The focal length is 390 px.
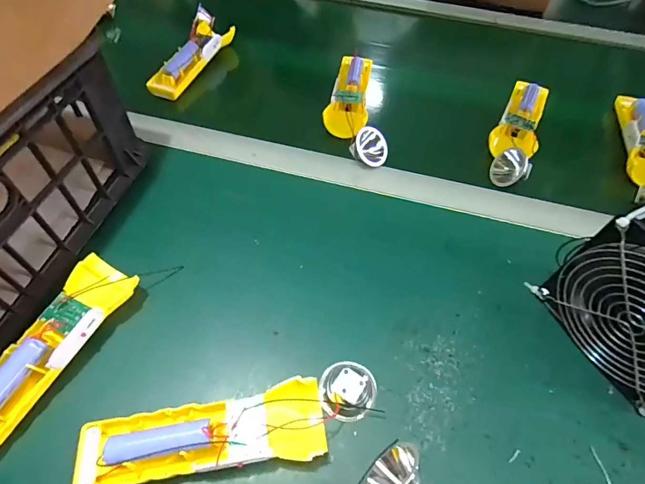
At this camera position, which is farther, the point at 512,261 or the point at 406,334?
the point at 512,261

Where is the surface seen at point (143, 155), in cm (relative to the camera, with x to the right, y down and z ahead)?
(-19.8, -9.6, 43.5)

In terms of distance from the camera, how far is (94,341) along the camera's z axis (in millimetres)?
315

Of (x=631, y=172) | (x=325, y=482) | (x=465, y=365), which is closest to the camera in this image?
(x=325, y=482)

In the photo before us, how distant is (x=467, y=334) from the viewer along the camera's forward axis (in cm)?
33.8

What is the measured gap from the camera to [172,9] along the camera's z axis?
88.7 cm

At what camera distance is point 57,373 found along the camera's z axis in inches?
11.46

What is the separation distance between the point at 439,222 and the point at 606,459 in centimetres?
23.4

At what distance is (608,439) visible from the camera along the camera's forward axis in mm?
293

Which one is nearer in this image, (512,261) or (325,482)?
(325,482)

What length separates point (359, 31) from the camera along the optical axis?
117.8 cm

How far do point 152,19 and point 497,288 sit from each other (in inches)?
27.48

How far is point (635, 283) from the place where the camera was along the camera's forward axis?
276mm

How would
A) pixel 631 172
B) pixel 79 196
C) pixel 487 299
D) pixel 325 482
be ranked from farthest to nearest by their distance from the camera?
1. pixel 631 172
2. pixel 79 196
3. pixel 487 299
4. pixel 325 482

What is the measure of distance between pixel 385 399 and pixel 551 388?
0.442 feet

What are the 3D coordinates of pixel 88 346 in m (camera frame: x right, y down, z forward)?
(-0.186, 0.083, 0.312)

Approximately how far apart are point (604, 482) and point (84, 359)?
0.398 metres

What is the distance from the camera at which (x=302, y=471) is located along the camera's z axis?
0.275 meters

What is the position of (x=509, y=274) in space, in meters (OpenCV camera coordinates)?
(0.177, 0.031, 0.372)

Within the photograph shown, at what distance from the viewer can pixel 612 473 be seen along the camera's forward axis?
0.281 meters

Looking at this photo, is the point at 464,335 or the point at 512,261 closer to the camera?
the point at 464,335

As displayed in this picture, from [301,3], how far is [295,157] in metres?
0.964

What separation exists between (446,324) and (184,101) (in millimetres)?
429
